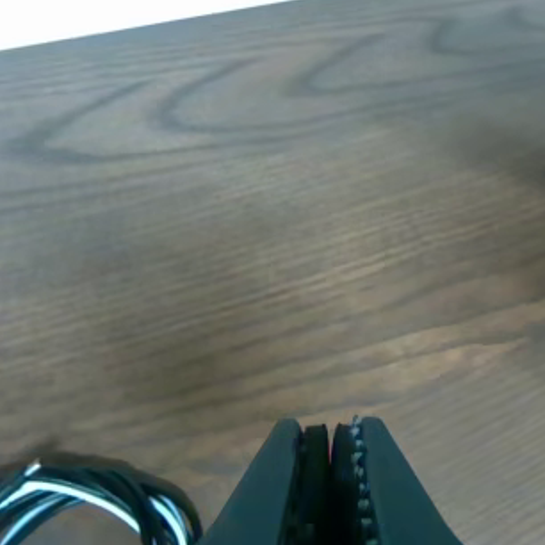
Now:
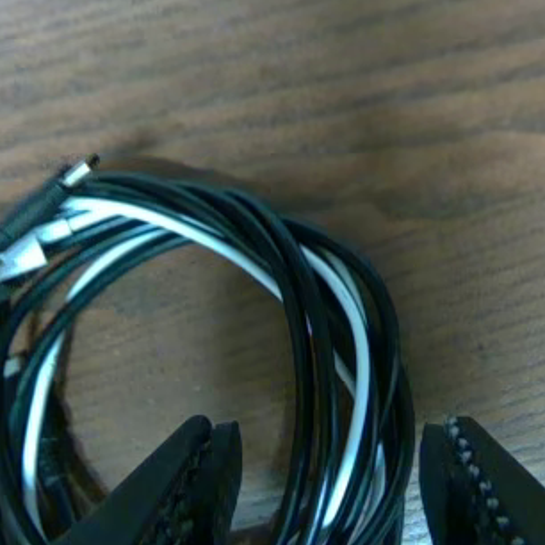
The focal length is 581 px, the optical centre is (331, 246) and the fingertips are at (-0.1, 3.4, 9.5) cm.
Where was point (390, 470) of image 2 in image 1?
out of view
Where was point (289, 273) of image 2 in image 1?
[142, 514]
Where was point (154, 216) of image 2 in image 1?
[62, 488]
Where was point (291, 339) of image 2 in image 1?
out of view
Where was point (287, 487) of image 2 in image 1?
out of view
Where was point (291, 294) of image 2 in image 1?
[144, 528]
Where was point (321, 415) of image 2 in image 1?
out of view
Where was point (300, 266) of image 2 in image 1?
[149, 509]
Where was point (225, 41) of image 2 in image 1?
[103, 379]
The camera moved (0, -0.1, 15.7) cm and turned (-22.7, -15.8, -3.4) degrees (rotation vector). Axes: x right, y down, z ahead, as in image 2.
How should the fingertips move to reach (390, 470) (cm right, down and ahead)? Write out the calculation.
Same point in image 1: out of view, so can't triangulate
Depth by eye ~ 14.1 cm
Right of the camera = (x - centre x) * depth / focal length = (390 - 331) * 14.1 / 581 = 1.4 cm
Down from the camera = (y - centre y) * depth / focal length = (470 - 246) * 14.1 / 581 = 5.4 cm
From the fingertips = (right, down, depth) - fingertips = (1.4, 5.4, 14.1) - (-0.1, 3.4, 9.5) = (1.5, 2.0, 4.6) cm
Would closing now pinch that exact spot? no
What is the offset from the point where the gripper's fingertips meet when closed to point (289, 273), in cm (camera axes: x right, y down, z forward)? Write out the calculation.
Same point in image 1: (142, 514)
Lens distortion: small, but the point shifts too little to triangulate reliably
Depth by eye ~ 14.7 cm
Right of the camera = (x - centre x) * depth / focal length = (289 - 331) * 14.7 / 581 = -1.1 cm
Down from the camera = (y - centre y) * depth / focal length = (273 - 246) * 14.7 / 581 = 0.7 cm
From the fingertips = (right, down, depth) - fingertips = (-1.1, 0.7, 14.7) - (-0.1, 3.4, 9.5) = (-1.0, -2.7, 5.2) cm
Would closing now pinch that exact spot? no
